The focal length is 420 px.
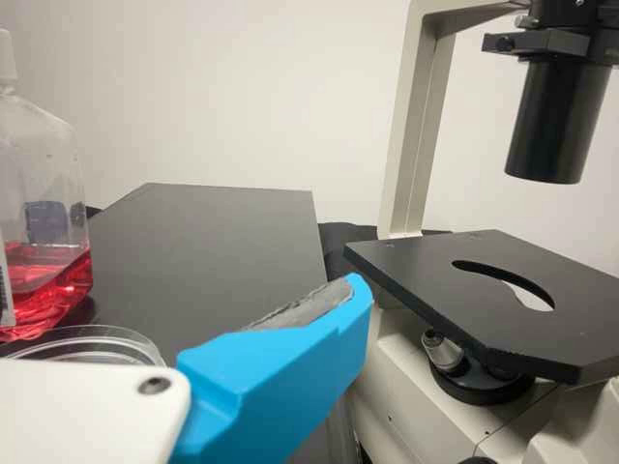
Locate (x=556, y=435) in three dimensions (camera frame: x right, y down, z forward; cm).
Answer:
(14.2, 11.8, 24.5)

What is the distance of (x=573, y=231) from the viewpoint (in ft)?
3.466

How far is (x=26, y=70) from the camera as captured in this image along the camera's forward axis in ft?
3.077

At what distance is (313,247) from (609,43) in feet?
0.879

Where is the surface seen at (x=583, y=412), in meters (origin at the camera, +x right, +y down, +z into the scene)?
(0.153, 0.102, 0.239)

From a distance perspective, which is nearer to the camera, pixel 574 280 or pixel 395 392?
pixel 574 280

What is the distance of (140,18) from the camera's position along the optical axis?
891mm

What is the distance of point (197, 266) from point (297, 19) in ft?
2.345

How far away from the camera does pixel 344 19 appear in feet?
2.905

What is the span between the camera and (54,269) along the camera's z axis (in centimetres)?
24.8

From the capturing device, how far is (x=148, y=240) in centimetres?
40.3

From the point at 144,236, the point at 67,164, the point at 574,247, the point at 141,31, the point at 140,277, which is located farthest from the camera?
the point at 574,247

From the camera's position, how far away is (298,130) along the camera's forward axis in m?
0.960

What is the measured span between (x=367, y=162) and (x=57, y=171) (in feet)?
2.620

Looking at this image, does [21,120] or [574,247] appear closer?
[21,120]

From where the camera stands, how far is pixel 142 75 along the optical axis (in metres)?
0.930

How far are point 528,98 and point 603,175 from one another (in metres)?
0.933

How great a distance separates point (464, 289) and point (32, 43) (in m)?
1.040

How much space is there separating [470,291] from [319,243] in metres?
0.171

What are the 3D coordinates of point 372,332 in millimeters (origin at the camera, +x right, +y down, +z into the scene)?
(57, 93, 385)

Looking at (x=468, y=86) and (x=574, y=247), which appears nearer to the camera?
(x=468, y=86)

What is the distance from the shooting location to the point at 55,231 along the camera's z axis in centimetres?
24.8

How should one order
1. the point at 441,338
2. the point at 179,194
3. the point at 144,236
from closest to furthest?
the point at 441,338, the point at 144,236, the point at 179,194
